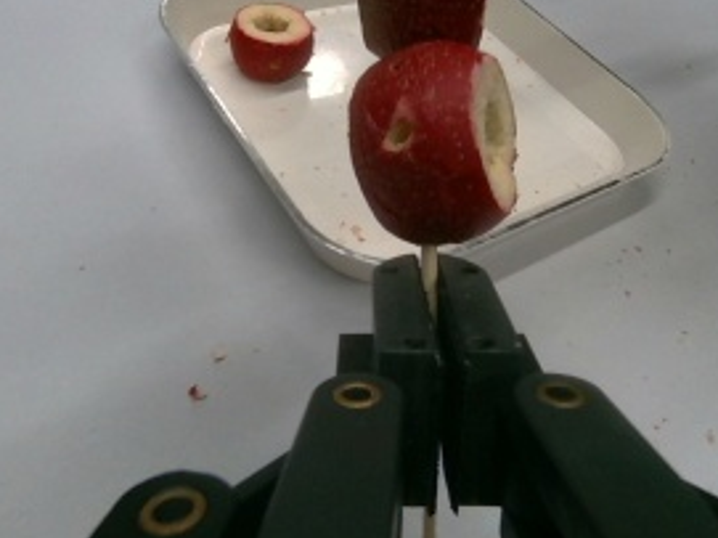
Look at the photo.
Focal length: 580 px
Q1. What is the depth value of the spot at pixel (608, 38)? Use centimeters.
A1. 28.2

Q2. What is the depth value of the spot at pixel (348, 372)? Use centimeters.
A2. 8.2

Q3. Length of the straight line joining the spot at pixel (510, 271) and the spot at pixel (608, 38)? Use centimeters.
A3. 17.3

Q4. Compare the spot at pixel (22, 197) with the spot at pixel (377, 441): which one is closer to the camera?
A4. spot at pixel (377, 441)

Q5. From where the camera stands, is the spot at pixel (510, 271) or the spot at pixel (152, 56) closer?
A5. spot at pixel (510, 271)

